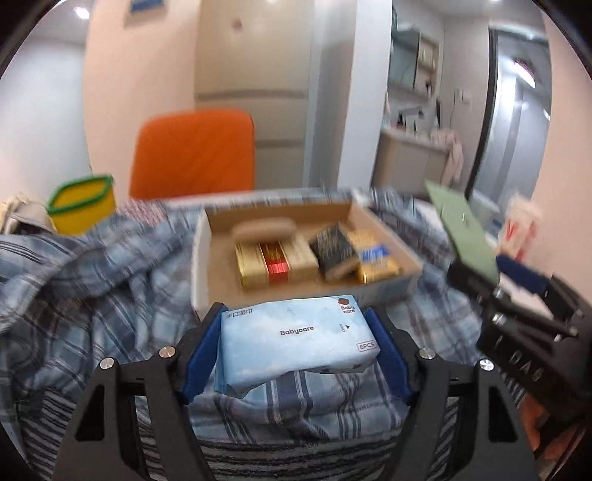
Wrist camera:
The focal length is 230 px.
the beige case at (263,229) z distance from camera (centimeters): 26.4
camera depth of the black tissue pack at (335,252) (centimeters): 27.0
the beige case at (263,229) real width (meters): 0.029
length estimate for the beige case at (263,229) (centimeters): 8.1
